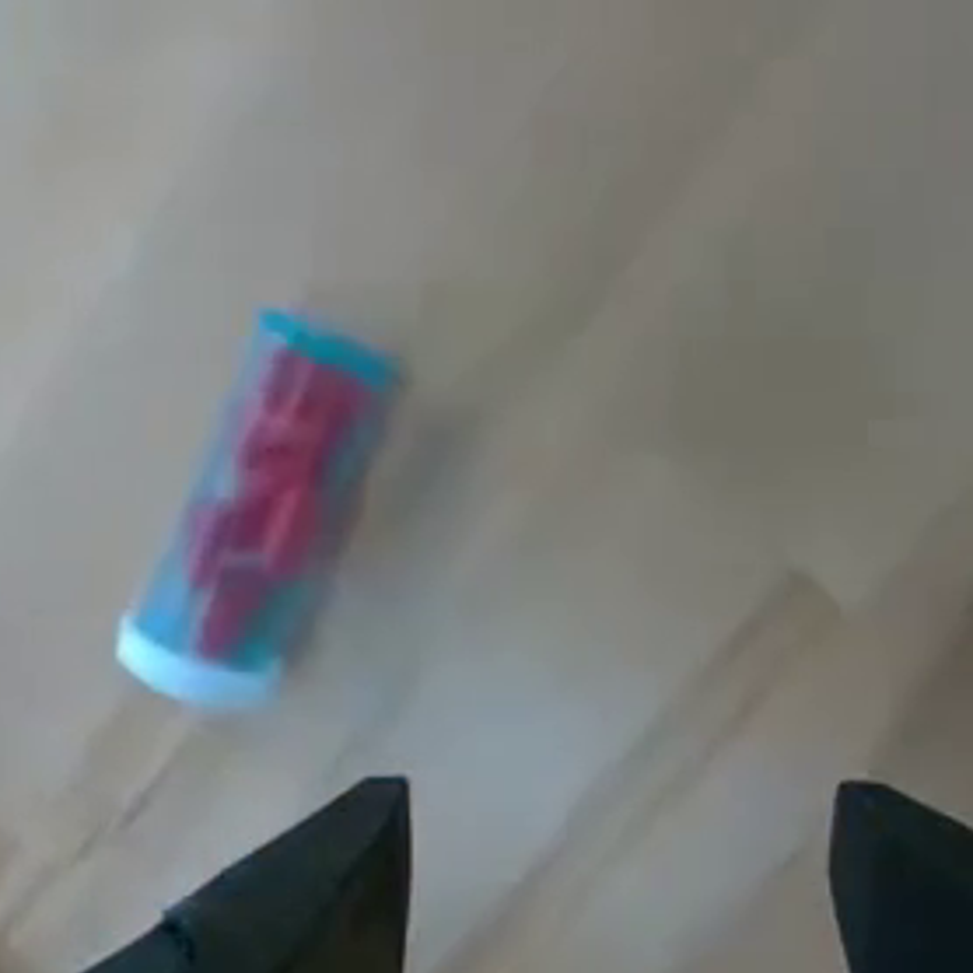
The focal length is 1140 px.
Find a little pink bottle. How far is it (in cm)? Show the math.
Position in the image: (250, 509)
Edges: (182, 699), (347, 336)
Apparent size = sqrt((347 - 182)**2 + (699 - 336)**2) = 399 px
True size ~ 6.9 cm
Distance from the camera = focal length * true size / apparent size = 1140 * 6.9 / 399 = 19.7 cm
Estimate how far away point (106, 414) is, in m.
0.202
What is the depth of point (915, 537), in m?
0.181
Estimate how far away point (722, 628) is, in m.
0.189
